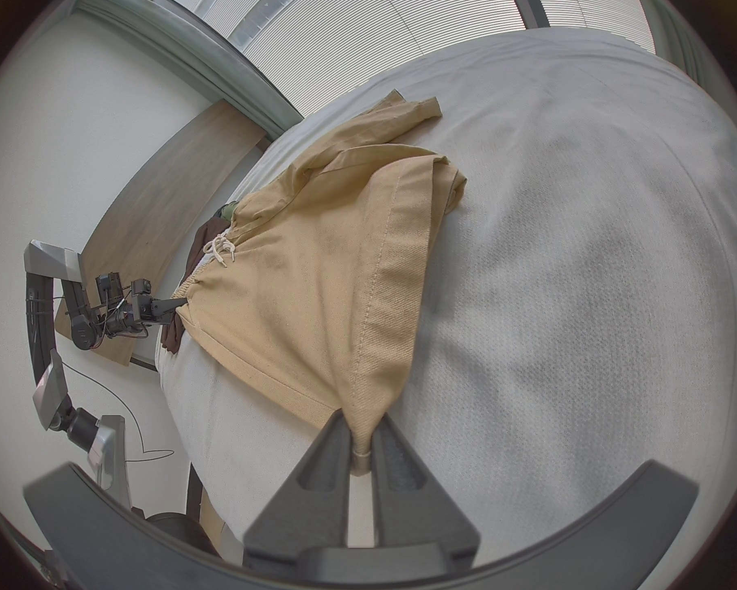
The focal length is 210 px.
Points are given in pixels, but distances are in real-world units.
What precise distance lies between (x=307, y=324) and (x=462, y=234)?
0.124 m

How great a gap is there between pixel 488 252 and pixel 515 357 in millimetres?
62

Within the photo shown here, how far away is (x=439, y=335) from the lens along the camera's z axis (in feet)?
0.360

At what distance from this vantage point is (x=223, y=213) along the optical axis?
0.496m

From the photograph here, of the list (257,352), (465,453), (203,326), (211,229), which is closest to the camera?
(465,453)

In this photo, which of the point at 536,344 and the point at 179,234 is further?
the point at 179,234

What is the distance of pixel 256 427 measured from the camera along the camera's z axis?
0.148 meters

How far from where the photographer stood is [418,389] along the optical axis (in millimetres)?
102

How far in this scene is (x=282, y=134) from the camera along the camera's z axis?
1080 millimetres

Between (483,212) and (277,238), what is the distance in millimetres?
219

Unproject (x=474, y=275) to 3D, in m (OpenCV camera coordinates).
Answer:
(0.061, -0.011, 0.113)

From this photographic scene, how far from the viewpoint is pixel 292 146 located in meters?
0.603

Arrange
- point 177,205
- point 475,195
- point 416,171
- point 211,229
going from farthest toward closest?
point 177,205 → point 211,229 → point 475,195 → point 416,171

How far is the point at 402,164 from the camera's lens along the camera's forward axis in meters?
0.103

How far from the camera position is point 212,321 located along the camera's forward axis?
0.226 metres

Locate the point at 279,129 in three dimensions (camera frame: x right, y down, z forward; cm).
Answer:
(-54.6, -103.7, 104.3)

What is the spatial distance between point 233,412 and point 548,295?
27.1 cm

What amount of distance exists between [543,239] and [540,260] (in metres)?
0.014

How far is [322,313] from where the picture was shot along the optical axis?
14.6cm

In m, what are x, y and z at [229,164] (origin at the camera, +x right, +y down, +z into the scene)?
(-0.755, -0.723, 0.906)

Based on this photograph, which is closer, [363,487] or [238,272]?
[363,487]

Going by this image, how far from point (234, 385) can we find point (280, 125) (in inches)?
57.69

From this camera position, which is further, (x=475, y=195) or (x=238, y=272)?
(x=238, y=272)
